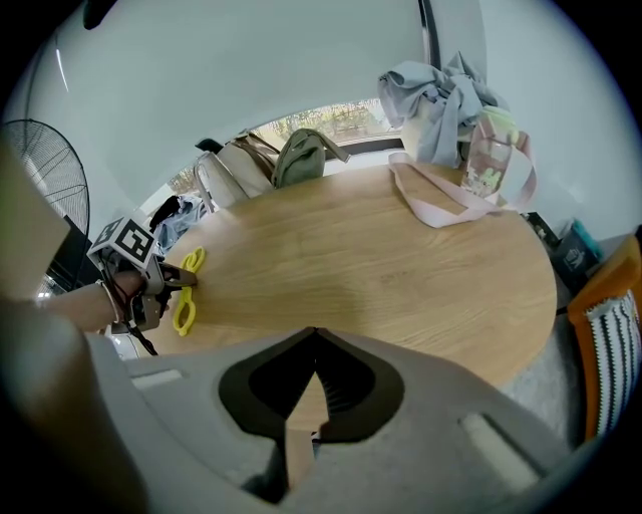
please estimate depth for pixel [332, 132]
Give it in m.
The depth is 0.655 metres.
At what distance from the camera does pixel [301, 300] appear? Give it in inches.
Around 7.7 inches.
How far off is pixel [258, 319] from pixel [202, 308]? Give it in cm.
Best guess: 13.1 centimetres.
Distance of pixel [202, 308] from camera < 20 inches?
yes
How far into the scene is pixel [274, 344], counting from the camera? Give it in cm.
I'd estimate 8.0 centimetres.
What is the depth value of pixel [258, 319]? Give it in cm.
Looks like 19.2 centimetres.
